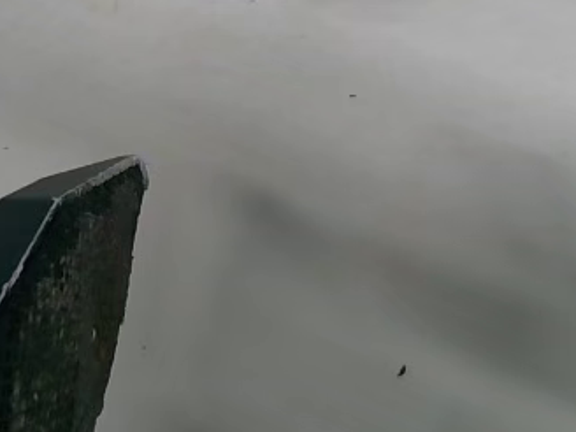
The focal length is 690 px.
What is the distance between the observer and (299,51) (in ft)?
0.58

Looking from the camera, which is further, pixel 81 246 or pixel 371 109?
pixel 371 109

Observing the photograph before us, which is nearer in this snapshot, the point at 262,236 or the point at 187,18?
the point at 262,236

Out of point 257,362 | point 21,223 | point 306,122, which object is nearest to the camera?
point 21,223

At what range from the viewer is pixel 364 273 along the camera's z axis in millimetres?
142

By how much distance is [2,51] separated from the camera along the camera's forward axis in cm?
18.1

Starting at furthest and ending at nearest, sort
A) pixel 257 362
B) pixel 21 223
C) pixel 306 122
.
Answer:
1. pixel 306 122
2. pixel 257 362
3. pixel 21 223

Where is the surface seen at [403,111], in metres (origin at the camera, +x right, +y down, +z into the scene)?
(0.028, -0.025, 0.165)

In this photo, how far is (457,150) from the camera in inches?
6.21

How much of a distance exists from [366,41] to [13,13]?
0.321ft

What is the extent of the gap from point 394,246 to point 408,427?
3.7 cm

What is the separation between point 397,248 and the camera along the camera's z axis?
14.4 centimetres

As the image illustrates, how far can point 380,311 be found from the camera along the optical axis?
0.14 m

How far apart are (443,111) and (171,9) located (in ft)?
0.27

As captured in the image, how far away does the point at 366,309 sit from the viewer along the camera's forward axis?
5.41 inches

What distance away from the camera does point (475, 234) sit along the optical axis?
0.14 m

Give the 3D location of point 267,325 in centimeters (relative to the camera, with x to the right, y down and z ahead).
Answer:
(-0.4, 2.1, 13.6)

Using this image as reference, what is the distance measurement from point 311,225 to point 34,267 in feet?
0.28

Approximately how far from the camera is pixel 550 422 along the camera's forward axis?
120mm

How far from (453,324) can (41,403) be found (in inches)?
3.37

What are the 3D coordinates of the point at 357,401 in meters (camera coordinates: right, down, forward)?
(0.013, 0.033, 0.128)

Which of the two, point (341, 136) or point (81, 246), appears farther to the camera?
point (341, 136)

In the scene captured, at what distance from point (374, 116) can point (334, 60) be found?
0.071 feet
